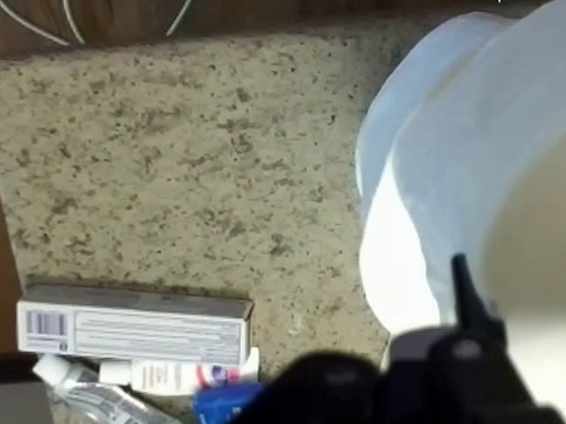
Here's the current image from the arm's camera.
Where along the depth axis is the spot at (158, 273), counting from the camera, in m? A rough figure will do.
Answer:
0.58
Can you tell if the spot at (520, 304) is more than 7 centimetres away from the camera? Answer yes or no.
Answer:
Yes.
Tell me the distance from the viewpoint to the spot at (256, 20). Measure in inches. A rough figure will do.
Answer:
55
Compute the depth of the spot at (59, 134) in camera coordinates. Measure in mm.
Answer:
563
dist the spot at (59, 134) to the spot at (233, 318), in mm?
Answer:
158
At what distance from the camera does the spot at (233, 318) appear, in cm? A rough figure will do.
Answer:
55
